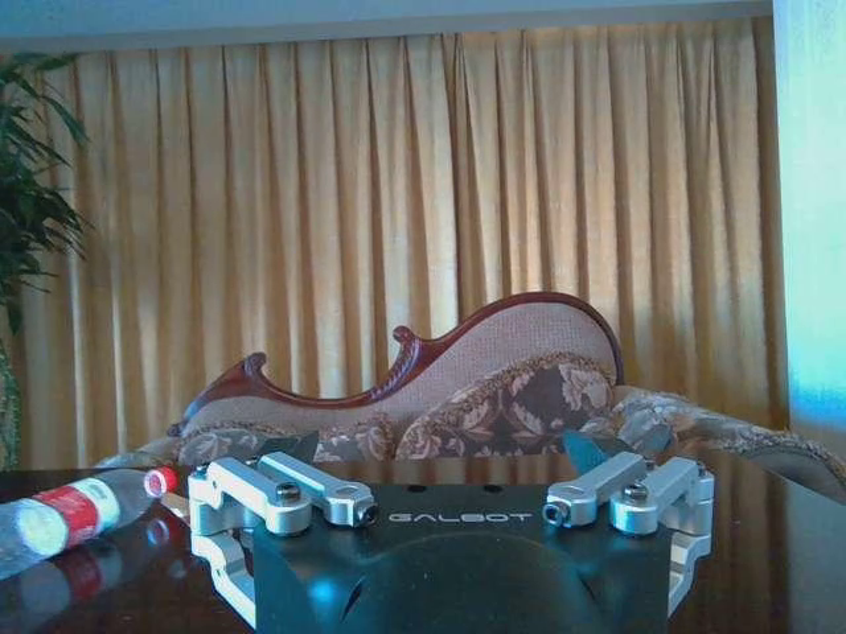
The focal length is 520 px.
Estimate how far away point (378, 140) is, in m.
2.47
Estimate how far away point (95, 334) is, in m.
2.50
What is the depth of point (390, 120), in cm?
247.0
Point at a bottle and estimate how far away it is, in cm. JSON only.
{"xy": [42, 525], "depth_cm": 46.8}
